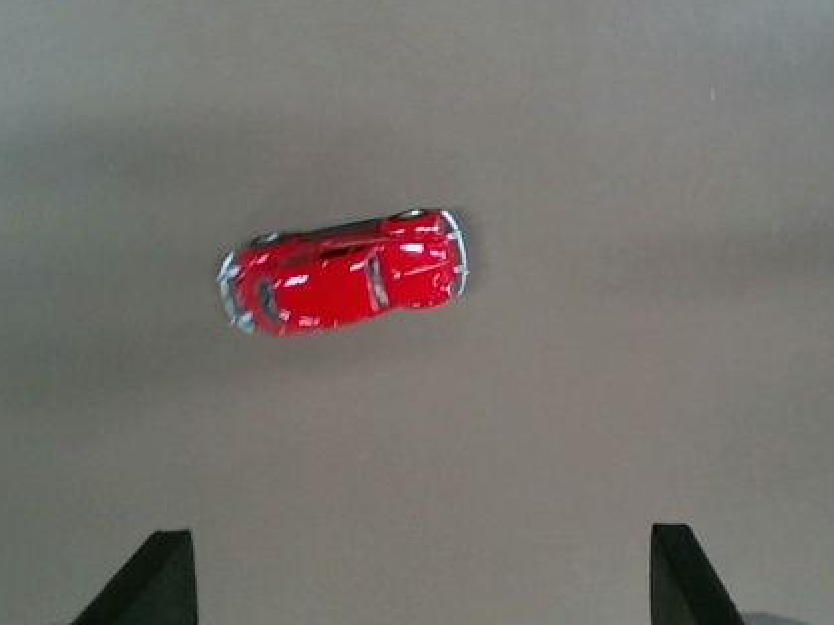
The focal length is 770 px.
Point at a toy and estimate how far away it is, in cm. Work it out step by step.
Pixel: (345, 273)
Edge pixels: (222, 295), (467, 253)
Size in the image = √((467 - 222)² + (295 - 253)²) = 249 px
Physical size ≈ 12.2 cm
Distance = focal length × physical size / size in the image = 770 × 12.2 / 249 = 37.7 cm
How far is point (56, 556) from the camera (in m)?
0.41
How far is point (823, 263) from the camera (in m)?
0.41
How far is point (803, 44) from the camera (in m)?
0.37
